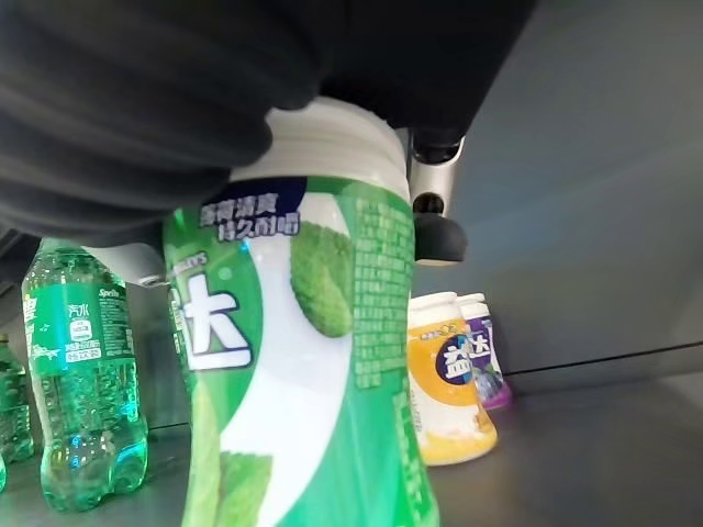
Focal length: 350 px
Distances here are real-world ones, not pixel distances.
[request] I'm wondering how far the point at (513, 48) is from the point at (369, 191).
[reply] 29.5 centimetres
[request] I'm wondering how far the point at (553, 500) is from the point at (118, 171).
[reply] 17.2 centimetres
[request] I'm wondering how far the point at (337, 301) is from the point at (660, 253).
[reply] 29.5 centimetres
